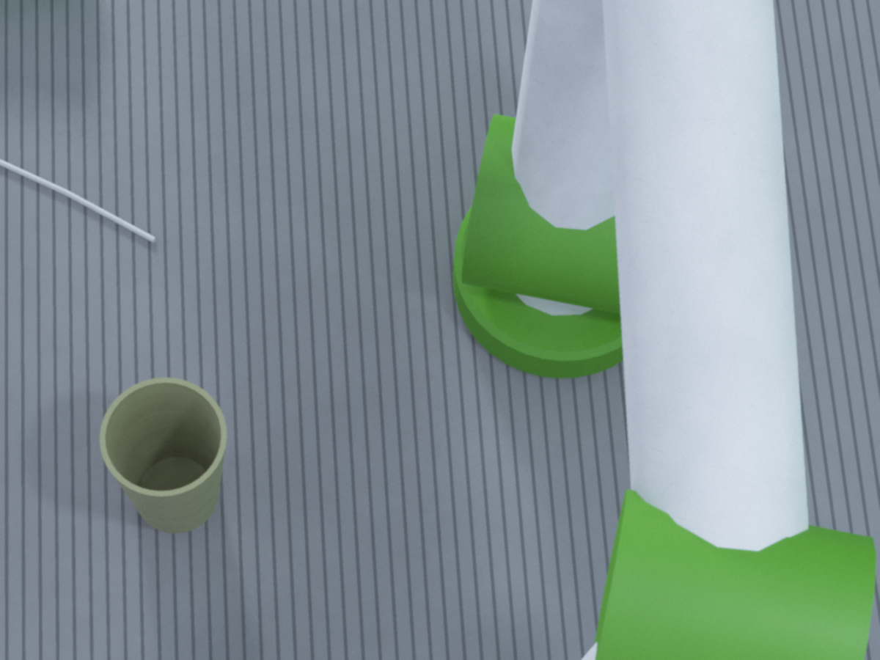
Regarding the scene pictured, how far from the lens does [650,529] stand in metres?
1.014

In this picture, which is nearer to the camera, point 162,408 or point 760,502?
point 760,502

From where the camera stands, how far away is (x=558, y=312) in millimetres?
1428

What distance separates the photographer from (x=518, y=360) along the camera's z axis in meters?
1.439

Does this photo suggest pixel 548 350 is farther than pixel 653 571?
Yes

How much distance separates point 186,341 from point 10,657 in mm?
211

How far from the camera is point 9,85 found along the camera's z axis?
4.995 feet

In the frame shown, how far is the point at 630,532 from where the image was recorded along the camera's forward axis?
3.320ft

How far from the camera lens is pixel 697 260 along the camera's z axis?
102.7cm

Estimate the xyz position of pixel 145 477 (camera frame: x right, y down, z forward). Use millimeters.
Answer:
(-168, 84, 1421)

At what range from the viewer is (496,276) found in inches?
54.10

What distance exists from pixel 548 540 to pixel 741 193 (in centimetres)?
42.6

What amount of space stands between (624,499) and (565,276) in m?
0.326

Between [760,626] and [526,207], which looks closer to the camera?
[760,626]

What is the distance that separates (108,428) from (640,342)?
1.321ft

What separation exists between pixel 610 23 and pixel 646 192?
0.262ft

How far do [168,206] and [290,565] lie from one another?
9.34 inches

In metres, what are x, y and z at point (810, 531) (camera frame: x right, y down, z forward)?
(0.153, 0.083, 1.032)

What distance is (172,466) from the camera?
1.424 m

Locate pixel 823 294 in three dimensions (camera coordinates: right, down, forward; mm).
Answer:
(228, -21, 1479)

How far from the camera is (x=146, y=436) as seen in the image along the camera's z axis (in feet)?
4.571
